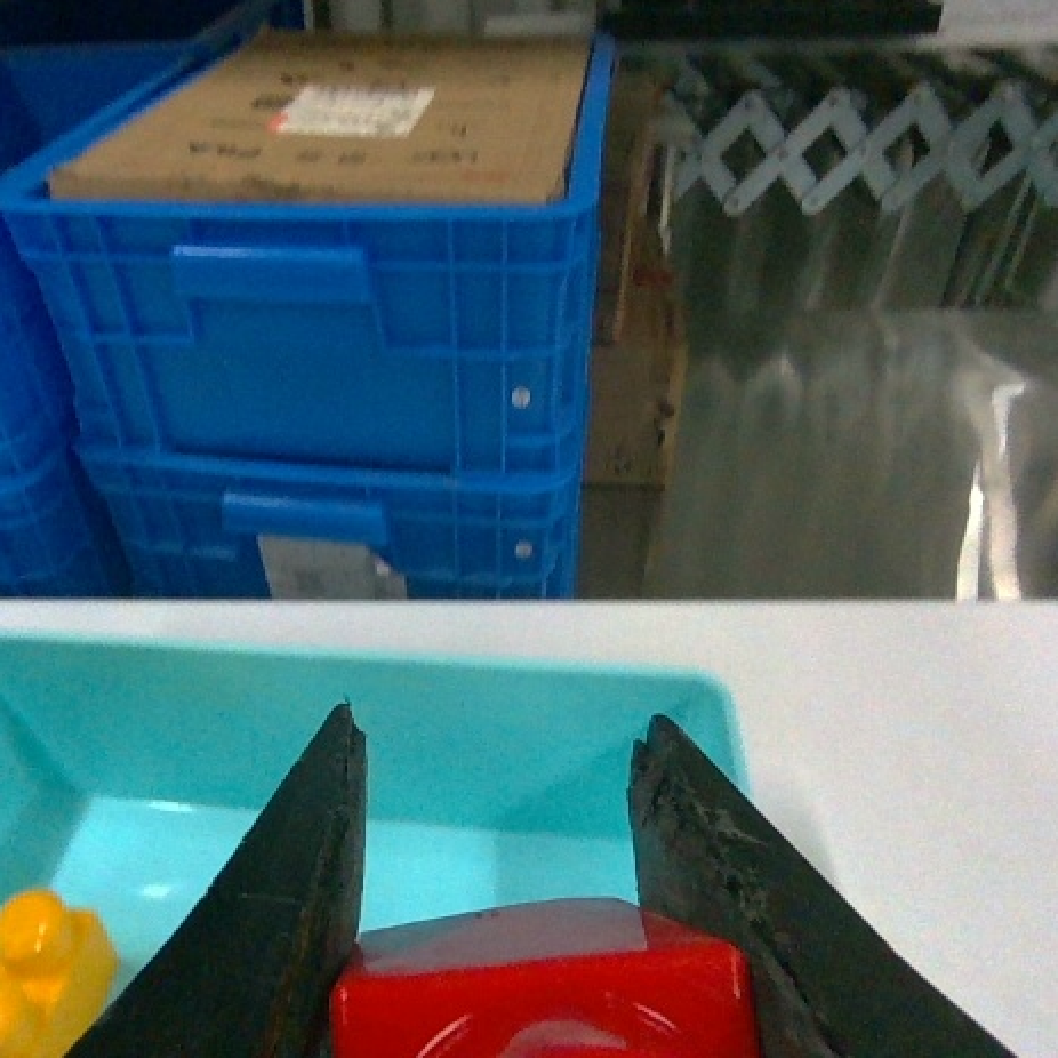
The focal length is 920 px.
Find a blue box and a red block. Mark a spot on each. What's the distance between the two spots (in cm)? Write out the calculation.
Blue box: at (97, 771), depth: about 41.8 cm
Red block: at (574, 976), depth: about 6.8 cm
Offset across the image: about 17.4 cm
Depth offset = 41.8 - 6.8 = 35.0 cm
Straight-line distance = sqrt(offset across the image^2 + depth offset^2) = sqrt(17.4^2 + 35.0^2) = 39.1 cm
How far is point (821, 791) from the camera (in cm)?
41.9
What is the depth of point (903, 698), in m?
0.459
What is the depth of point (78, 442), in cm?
58.1
